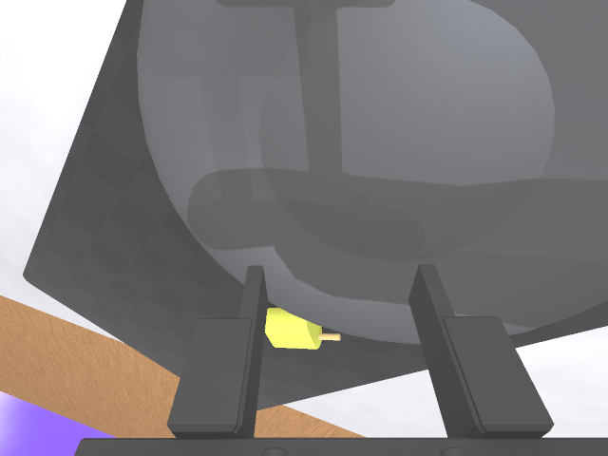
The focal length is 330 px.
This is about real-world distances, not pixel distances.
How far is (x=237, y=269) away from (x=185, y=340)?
0.17 m

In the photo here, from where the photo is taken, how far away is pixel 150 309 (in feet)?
0.95

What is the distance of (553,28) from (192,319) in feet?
0.95

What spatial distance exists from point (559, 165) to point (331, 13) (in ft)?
0.34

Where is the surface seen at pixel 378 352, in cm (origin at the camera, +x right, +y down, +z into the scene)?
(5.6, 9.4, 24.5)

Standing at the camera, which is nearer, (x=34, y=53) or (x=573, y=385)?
(x=34, y=53)

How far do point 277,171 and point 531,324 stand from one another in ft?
0.47

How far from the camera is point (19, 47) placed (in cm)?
16.6

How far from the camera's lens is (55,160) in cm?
20.9

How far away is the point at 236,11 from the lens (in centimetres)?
11.7

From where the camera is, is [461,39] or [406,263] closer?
[461,39]

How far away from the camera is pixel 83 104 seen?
0.582ft

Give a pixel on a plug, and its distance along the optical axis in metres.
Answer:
[294, 331], 0.221 metres

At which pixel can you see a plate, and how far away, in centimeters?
[388, 151], 14.4 centimeters

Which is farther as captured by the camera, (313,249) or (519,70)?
(313,249)

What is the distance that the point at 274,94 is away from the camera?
14.1 centimetres

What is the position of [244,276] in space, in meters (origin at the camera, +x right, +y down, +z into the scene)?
(-0.035, 0.029, 0.191)

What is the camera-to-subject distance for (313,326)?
0.747 ft

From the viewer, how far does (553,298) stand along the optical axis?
149 millimetres
